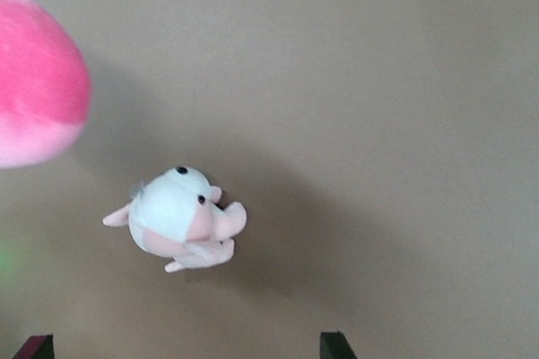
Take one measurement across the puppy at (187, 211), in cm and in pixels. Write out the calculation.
Physical size: about 10.9 cm
Endpoints: (155, 254), (209, 183)
Size in pixels = sqrt((209 - 155)^2 + (254 - 183)^2) = 89 px
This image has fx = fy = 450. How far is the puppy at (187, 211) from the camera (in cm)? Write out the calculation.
Depth = focal length * physical size / size in pixels = 450 * 10.9 / 89 = 55.1 cm
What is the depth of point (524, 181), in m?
0.495
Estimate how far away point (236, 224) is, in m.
0.623
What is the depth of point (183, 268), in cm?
69.0
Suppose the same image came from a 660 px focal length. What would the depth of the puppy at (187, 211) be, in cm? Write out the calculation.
Depth = focal length * physical size / size in pixels = 660 * 10.9 / 89 = 80.8 cm
